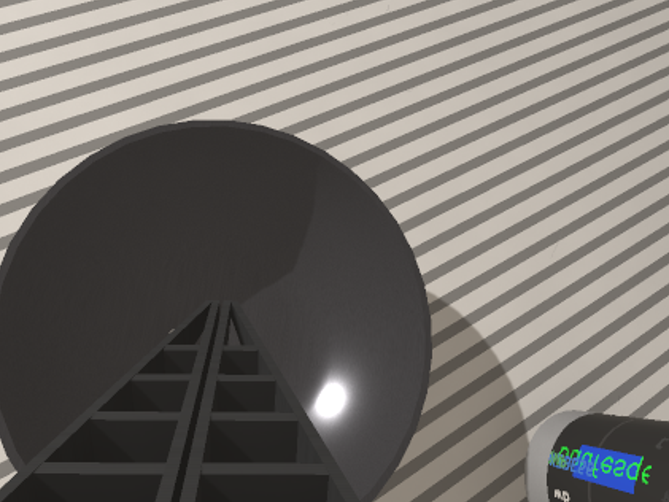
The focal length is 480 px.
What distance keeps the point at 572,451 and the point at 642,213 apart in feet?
0.53

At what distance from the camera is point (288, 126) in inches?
9.95

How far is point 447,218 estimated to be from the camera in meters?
0.27

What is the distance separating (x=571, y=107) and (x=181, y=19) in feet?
0.80

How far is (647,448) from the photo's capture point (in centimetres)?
20.8

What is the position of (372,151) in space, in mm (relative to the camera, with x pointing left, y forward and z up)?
(-20, 266, 55)

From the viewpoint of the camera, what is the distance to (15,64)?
0.21m

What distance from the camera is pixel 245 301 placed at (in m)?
0.22

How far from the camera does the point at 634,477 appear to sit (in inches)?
8.02

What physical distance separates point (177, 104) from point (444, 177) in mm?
151

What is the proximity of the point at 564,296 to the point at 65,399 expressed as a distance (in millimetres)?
256

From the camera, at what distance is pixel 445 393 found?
24.9cm

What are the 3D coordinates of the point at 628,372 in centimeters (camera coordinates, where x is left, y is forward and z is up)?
(-15.8, 28.8, -6.6)

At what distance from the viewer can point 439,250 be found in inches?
10.48
